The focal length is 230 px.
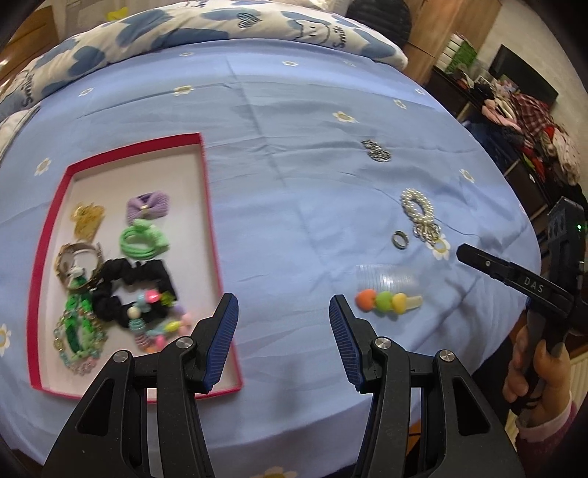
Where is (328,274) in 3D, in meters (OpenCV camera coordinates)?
(0.044, 0.031, 0.216)

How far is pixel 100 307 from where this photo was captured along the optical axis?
13.9cm

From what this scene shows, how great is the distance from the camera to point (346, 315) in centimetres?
9.6

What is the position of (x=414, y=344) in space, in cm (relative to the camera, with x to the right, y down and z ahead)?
(13.1, 10.2, 18.3)

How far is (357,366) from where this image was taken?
0.07 meters

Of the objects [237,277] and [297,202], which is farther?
[297,202]

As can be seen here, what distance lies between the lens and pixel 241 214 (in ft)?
0.77

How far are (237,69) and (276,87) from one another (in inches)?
5.46

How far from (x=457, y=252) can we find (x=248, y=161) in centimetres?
26.7

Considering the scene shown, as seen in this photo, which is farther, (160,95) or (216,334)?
(160,95)

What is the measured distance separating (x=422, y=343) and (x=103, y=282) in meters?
0.31

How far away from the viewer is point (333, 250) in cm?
23.2

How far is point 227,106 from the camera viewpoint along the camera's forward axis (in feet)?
1.11

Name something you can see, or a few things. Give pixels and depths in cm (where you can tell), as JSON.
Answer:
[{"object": "pearl bracelet", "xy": [419, 207]}, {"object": "silver chain", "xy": [376, 150]}, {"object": "small ring", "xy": [400, 241]}, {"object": "blue-and-white patterned duvet", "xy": [206, 29]}, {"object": "black scrunchie", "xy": [124, 283], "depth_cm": 16.2}, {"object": "red-rimmed tray", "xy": [189, 208], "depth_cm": 22.6}]

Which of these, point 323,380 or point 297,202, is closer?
point 323,380

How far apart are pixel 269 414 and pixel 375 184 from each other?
1.012 feet

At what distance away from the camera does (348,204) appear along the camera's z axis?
0.887ft

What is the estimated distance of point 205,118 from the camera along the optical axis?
12.31 inches
